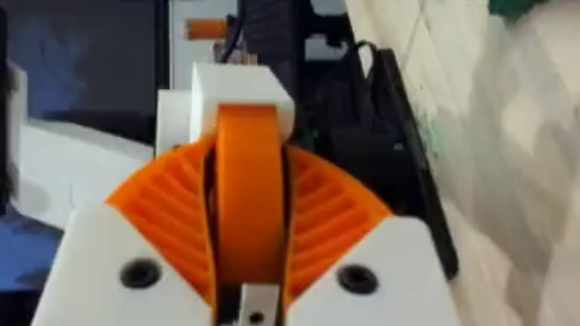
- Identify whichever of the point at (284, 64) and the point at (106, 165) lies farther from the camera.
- The point at (284, 64).
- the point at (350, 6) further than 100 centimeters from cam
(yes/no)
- No.
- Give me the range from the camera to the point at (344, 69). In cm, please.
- 59.3 centimeters.
